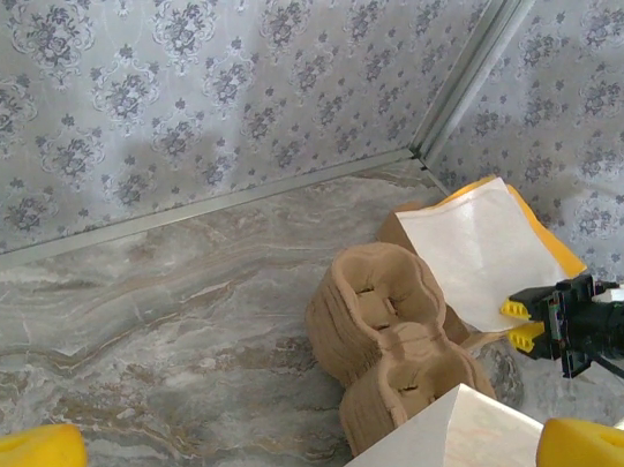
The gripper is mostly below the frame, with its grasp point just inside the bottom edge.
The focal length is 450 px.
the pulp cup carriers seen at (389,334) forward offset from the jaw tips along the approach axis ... 10.9 in
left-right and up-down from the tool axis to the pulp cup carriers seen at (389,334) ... right 2.9 in, down 5.9 in
